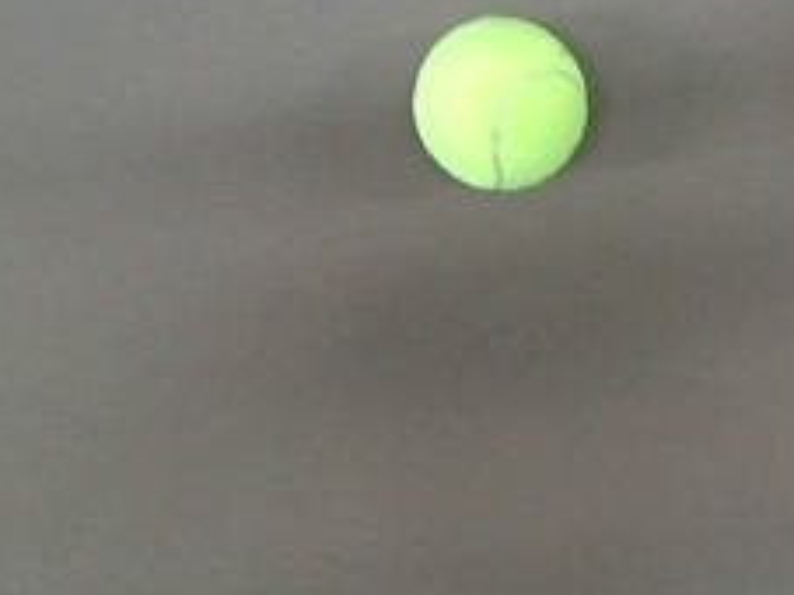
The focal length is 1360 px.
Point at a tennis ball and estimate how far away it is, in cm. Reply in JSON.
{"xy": [501, 82], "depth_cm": 49.7}
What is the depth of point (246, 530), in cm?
58.9
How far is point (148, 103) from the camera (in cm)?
54.9
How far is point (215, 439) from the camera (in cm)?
58.0
